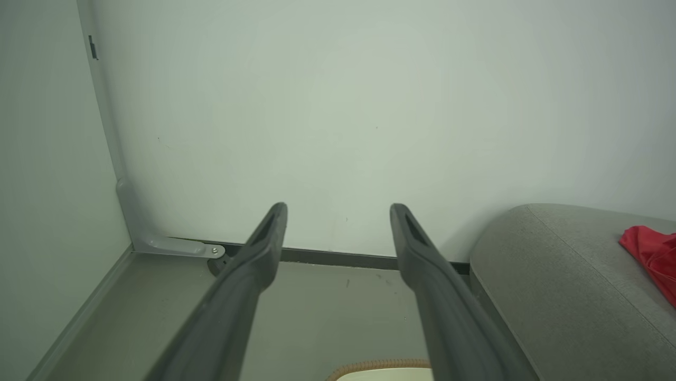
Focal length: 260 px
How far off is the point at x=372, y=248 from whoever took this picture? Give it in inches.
30.2

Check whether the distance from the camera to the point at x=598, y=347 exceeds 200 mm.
Yes

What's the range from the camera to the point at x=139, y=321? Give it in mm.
538

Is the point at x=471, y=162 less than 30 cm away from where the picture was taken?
No

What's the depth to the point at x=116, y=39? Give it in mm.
434

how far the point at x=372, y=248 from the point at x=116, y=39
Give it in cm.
74.5

